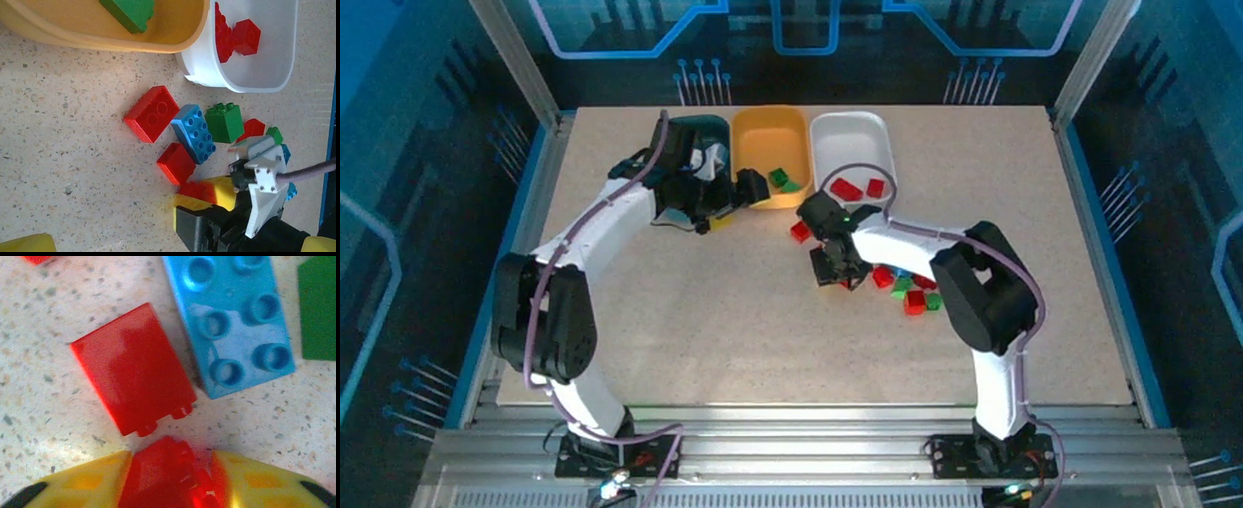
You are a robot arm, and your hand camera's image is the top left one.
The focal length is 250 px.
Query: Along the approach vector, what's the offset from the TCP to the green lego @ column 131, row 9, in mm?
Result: About 177 mm, forward only.
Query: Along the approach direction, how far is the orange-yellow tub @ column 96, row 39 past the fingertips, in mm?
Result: The orange-yellow tub @ column 96, row 39 is 91 mm ahead.
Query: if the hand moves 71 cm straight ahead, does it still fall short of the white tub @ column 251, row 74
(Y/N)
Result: N
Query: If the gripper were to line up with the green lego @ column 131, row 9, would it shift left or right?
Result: Going by the photo, left.
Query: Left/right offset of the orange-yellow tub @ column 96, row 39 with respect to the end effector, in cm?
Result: That's 4.7 cm to the left.
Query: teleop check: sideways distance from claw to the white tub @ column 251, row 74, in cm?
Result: Just about 10.0 cm to the right.
